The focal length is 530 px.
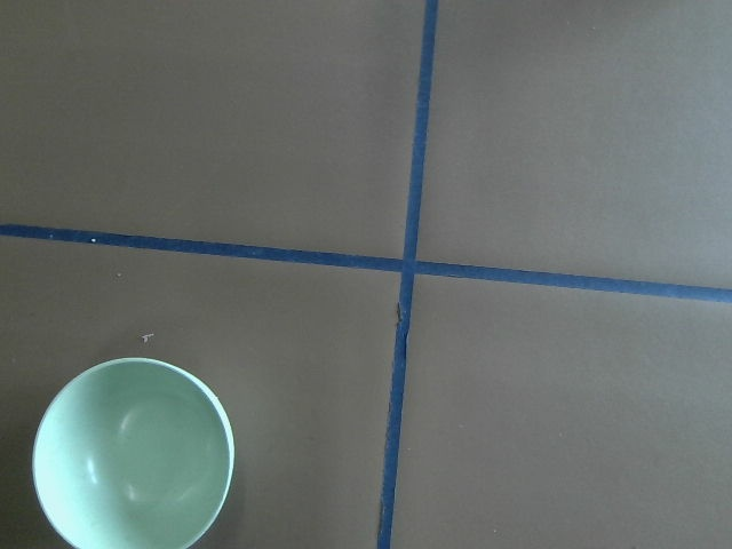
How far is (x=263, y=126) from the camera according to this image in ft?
1.396

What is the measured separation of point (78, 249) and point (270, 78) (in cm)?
20.7

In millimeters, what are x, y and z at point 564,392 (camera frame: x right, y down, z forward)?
(150, 91, 402)

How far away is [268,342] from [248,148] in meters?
0.156

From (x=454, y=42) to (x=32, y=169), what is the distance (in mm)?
357

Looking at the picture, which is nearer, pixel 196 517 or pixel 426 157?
pixel 196 517

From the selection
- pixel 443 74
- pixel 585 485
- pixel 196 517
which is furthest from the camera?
pixel 443 74

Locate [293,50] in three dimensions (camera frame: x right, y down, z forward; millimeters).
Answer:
(-60, -180, 430)

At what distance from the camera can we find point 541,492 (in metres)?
0.396

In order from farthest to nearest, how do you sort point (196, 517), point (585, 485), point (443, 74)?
1. point (443, 74)
2. point (585, 485)
3. point (196, 517)

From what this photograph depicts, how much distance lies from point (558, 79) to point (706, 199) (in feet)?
0.485

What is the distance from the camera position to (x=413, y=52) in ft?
1.400

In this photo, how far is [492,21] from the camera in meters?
0.427

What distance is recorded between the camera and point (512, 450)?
1.311 feet

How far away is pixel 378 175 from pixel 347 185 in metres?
0.026

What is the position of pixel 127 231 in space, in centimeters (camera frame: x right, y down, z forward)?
(-19.2, -3.3, 42.2)

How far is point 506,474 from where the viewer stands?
0.398m

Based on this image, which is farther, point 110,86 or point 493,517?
point 110,86

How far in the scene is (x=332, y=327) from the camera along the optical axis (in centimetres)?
41.1

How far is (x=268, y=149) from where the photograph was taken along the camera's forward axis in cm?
42.4

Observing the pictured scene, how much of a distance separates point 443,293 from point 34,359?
12.84 inches

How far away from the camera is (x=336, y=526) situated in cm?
39.9

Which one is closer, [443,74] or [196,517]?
[196,517]
